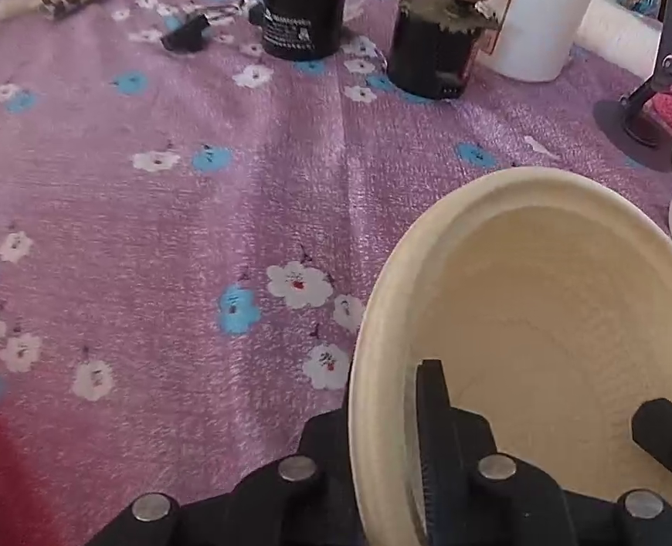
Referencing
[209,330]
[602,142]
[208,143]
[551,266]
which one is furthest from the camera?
[602,142]

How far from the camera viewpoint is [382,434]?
84mm

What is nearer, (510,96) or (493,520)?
(493,520)

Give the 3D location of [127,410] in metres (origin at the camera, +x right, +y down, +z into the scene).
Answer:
(-0.080, 0.052, 0.164)

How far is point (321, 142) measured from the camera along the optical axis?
24.8 cm

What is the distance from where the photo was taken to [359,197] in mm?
228

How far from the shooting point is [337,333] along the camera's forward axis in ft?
0.609

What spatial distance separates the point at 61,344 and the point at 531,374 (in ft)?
0.601

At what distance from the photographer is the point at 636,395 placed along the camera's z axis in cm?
14.4

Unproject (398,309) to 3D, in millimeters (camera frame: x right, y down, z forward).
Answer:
(13, 8, 101)

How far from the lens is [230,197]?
22.0cm

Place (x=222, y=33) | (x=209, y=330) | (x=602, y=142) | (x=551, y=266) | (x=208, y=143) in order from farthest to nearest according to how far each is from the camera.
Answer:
(x=222, y=33)
(x=602, y=142)
(x=208, y=143)
(x=209, y=330)
(x=551, y=266)

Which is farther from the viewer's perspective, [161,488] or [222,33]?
[222,33]

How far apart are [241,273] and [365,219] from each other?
0.065 metres

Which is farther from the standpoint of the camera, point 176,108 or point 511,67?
point 511,67

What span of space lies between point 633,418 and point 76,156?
292mm

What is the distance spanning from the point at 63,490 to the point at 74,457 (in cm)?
1.4

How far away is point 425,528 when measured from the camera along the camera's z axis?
7.6 cm

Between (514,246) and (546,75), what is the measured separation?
243mm

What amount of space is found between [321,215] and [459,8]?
0.166 metres

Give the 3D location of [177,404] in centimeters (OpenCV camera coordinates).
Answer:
(-6.1, 4.9, 16.9)

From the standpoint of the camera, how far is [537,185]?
13.0cm

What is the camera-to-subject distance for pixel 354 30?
32.9 centimetres
